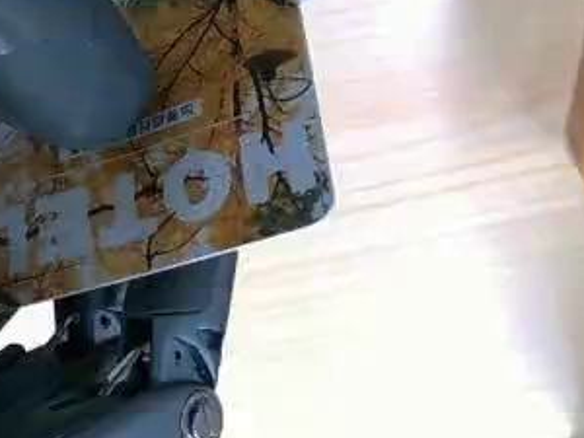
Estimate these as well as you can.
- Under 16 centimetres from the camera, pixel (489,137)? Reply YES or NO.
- NO
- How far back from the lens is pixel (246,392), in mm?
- ~368 millimetres
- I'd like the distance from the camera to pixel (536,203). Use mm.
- ~314 millimetres
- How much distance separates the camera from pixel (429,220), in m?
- ~0.313 metres
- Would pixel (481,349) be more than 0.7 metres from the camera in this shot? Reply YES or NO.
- NO
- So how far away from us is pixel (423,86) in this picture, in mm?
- ~270 millimetres
